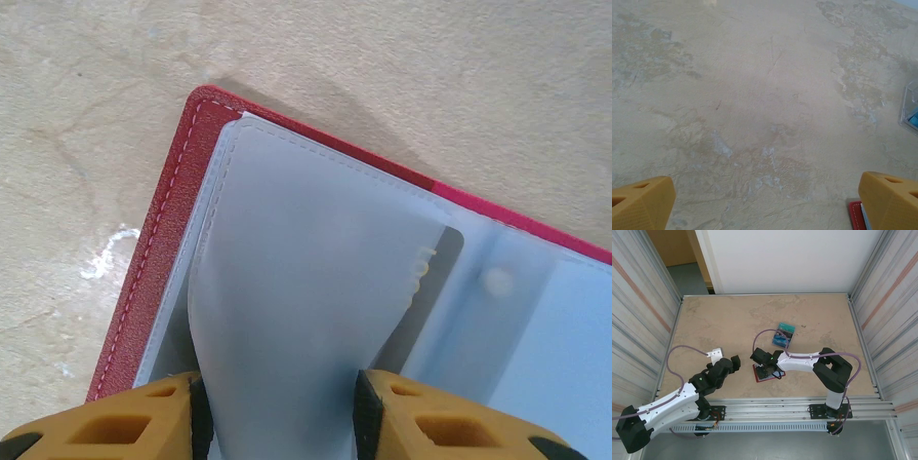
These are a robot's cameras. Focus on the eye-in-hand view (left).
Q1. How much does the wrist need to advance for the fingertips to be even with the dark strip at x=449, y=246? A rough figure will do.
A1. 1 cm.

Q2. I need to center on the red card holder at x=166, y=221. Shift left or right?
a) right b) left
A2. b

Q3. From the wrist cam's point of view, where is the dark strip at x=449, y=246 relative to the gripper's aim, horizontally and vertically?
a) left by 4 cm; down by 3 cm b) right by 4 cm; down by 3 cm c) left by 4 cm; up by 3 cm d) right by 4 cm; up by 3 cm
A3. d

Q4. depth of the red card holder at x=166, y=221
a) 15 cm b) 10 cm
A4. b

